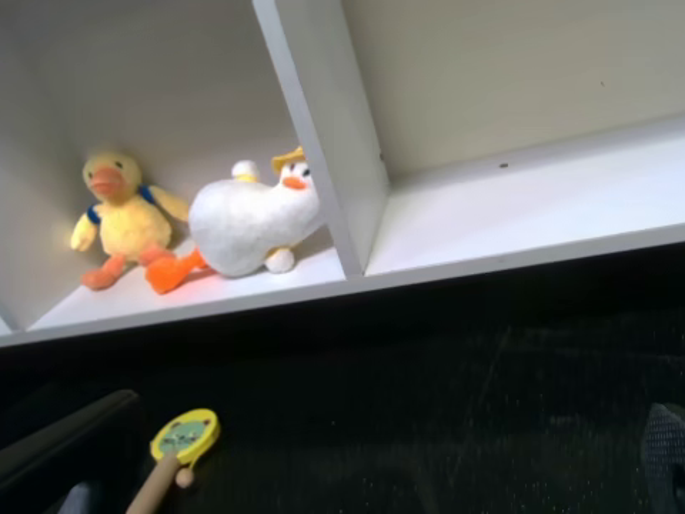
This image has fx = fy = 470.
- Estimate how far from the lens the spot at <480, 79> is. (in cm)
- about 42.3 cm
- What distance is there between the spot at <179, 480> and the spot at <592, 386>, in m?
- about 0.279 m
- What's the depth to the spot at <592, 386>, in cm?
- about 28.6 cm
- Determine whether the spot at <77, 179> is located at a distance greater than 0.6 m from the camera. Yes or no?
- no
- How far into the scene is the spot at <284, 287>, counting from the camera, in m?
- about 0.343 m
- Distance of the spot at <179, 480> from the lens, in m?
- about 0.318 m
